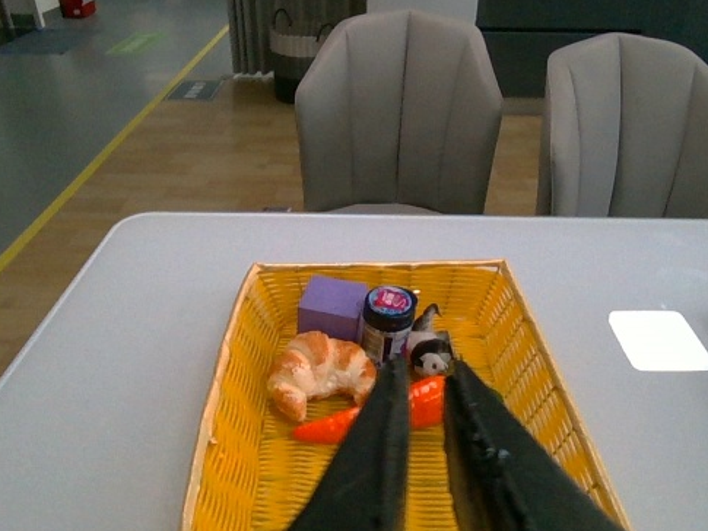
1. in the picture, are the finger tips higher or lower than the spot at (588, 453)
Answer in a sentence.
The finger tips are higher in the picture.
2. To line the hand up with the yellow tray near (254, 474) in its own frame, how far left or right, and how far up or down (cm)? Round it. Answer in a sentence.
Aligning the claw with the yellow tray near (254, 474) in the gripper's frame takes 10 cm left and 30 cm down.
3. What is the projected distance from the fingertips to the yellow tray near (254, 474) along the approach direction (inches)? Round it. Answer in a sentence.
Along where the gripper points, the separation between its tips and the yellow tray near (254, 474) is 9 in.
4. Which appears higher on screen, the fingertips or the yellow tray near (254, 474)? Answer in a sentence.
The fingertips are higher in the photo.
